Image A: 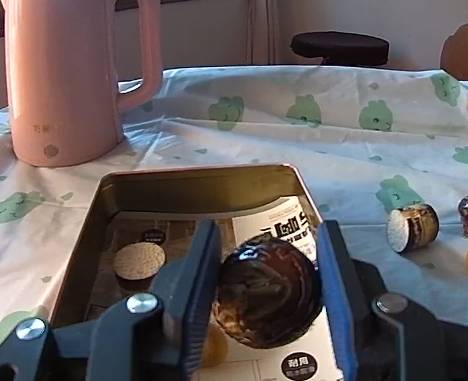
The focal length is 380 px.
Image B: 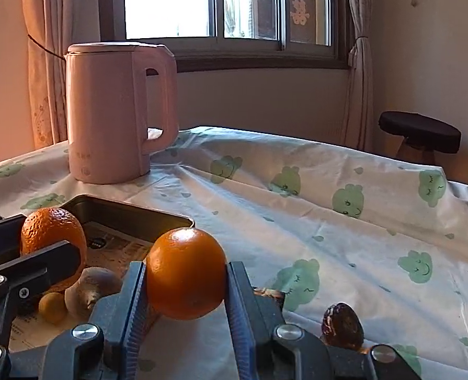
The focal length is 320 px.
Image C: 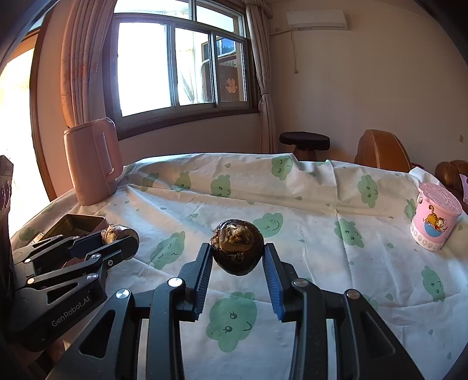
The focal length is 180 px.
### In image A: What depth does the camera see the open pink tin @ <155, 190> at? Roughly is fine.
29 cm

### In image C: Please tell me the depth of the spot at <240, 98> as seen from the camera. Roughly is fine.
201 cm

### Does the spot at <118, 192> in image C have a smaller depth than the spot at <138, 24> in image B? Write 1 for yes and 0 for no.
1

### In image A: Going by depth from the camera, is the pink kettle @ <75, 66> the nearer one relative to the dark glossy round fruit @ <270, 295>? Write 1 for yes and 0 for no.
0

